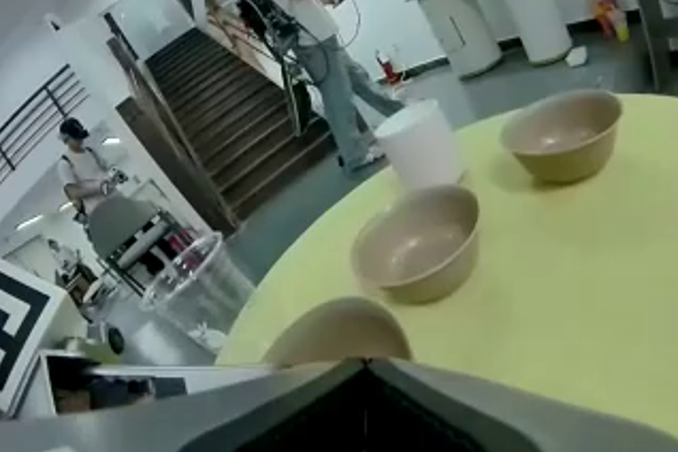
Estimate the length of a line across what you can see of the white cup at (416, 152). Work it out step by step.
Actual size ≈ 7.9 cm
Edges: (390, 165), (453, 134)
Size in pixels = √((453 - 390)² + (165 - 134)²) = 70 px
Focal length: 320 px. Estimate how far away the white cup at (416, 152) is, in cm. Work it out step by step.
Depth = focal length × actual size / size in pixels = 320 × 7.9 / 70 = 36.1 cm
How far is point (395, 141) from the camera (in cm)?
34.3
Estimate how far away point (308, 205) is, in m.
1.996
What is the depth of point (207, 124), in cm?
329.2
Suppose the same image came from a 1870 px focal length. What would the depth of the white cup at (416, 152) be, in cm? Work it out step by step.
Depth = focal length × actual size / size in pixels = 1870 × 7.9 / 70 = 211.0 cm
